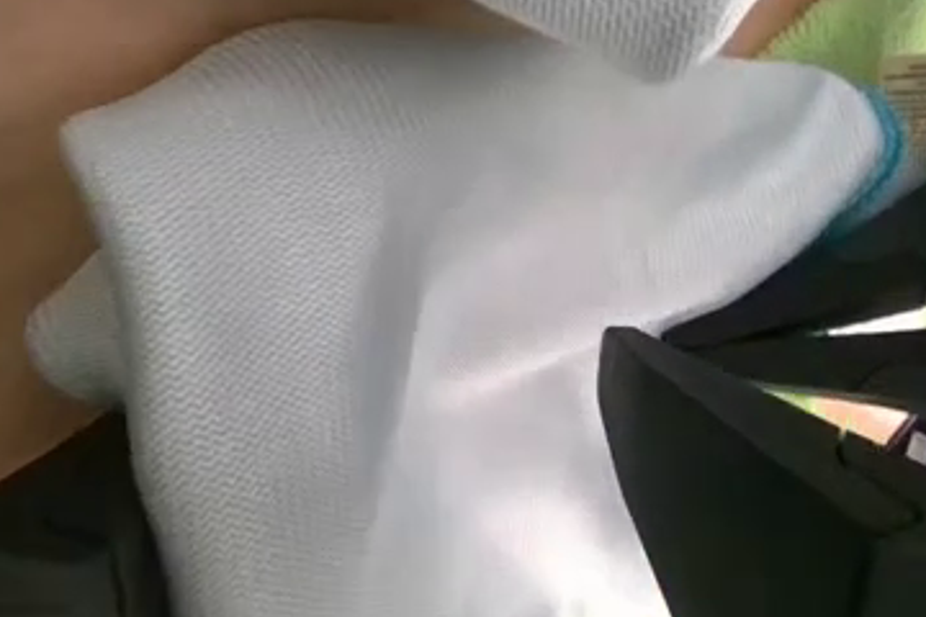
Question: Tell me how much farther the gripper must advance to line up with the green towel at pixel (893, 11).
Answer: 8 cm

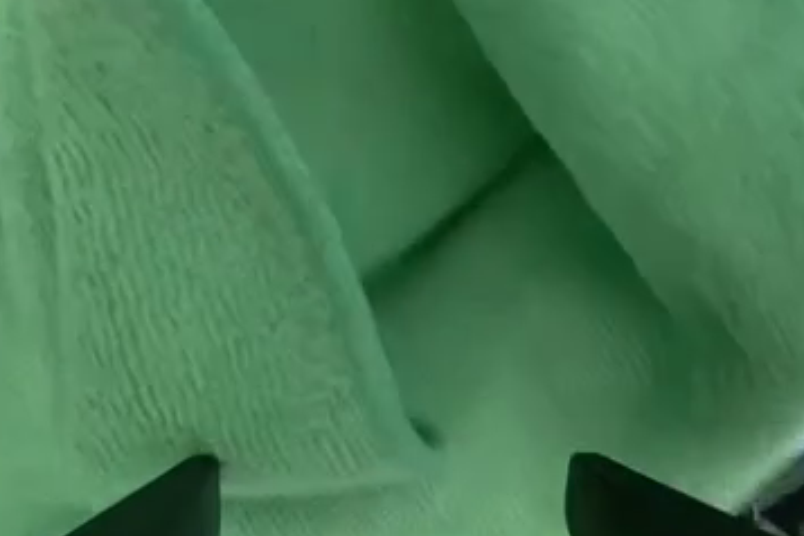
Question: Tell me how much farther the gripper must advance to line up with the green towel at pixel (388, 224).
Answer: 6 cm

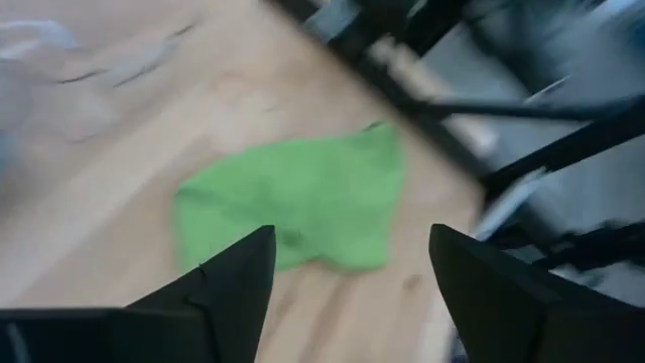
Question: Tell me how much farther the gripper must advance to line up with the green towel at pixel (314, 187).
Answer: 30 cm

